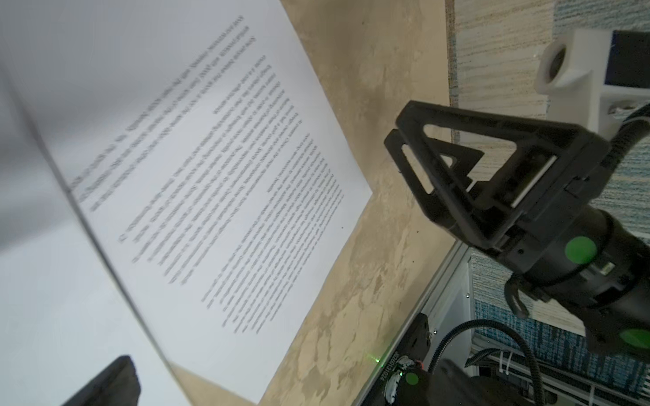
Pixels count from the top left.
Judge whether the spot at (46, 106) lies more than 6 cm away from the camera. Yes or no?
yes
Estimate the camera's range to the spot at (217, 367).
about 18.8 cm
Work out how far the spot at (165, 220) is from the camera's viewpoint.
about 15.3 cm
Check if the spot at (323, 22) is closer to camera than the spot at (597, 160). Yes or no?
no
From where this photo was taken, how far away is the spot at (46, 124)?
about 11.2 cm
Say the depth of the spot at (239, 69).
about 17.9 cm
